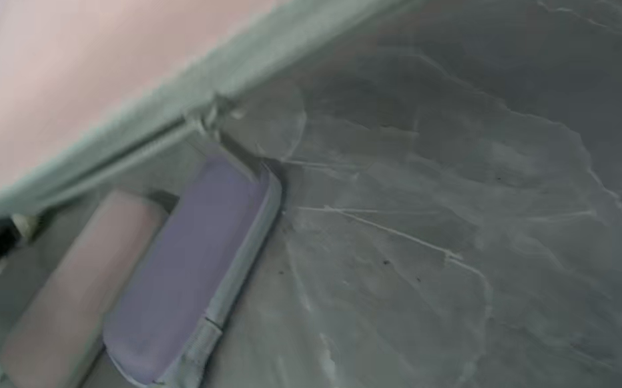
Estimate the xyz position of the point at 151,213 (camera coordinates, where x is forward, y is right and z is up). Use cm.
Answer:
(37.1, -13.8, -1.5)

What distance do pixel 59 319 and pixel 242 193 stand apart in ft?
0.587

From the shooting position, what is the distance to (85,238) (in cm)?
37.4

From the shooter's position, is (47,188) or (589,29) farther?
(589,29)

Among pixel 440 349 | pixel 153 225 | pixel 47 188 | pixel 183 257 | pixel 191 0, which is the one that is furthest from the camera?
pixel 153 225

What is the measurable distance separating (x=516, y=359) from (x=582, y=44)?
0.208m

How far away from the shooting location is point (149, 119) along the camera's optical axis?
85mm

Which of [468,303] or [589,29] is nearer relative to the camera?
[468,303]

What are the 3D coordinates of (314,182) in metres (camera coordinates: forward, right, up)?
(0.365, 0.000, 0.009)

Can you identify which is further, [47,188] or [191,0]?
[47,188]

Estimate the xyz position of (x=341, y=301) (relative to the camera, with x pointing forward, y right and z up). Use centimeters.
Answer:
(30.9, 1.7, -6.5)

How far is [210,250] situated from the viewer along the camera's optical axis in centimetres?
31.6

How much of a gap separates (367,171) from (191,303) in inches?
6.21

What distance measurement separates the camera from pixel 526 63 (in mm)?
350

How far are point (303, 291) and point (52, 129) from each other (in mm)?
251

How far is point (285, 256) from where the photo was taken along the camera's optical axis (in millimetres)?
340

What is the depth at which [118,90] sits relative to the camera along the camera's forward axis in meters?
0.081

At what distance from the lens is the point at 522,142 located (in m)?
0.321

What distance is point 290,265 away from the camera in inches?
13.18

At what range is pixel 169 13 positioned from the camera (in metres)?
0.074

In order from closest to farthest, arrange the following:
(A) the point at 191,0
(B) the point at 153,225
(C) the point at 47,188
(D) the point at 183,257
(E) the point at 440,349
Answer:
(A) the point at 191,0 → (C) the point at 47,188 → (E) the point at 440,349 → (D) the point at 183,257 → (B) the point at 153,225

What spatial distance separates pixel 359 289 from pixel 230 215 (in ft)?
0.328

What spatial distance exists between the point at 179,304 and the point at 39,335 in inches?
5.36
